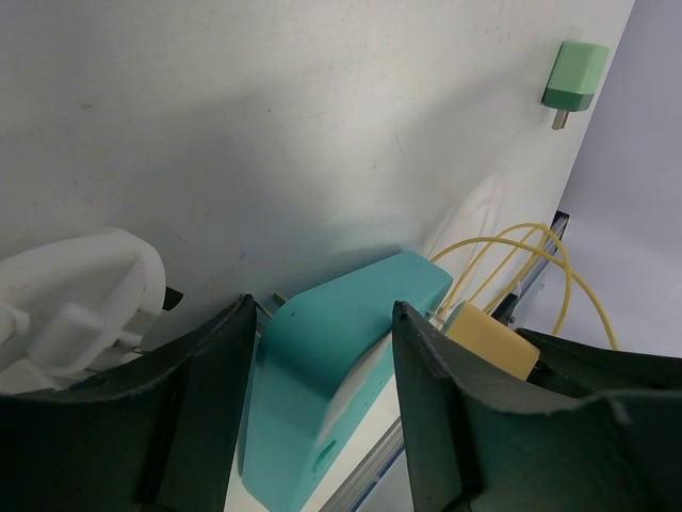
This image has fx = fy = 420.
If the gripper visits the yellow plug located at (474, 330) and then comes home, is the outward part of the trip rightward as seen from the wrist camera?
Yes
If this image were mirrored left-to-right, would the yellow plug located at (474, 330) then be to the right or left of the green plug located at (581, 61)?
Right
Making a collage where they overlap and the real depth order is kept, which of the green plug located at (581, 61) or the yellow plug located at (474, 330) goes behind?
The green plug
Judging by the camera image, is 'the gripper is not to the right of the green plug located at (581, 61)' false or true?
True
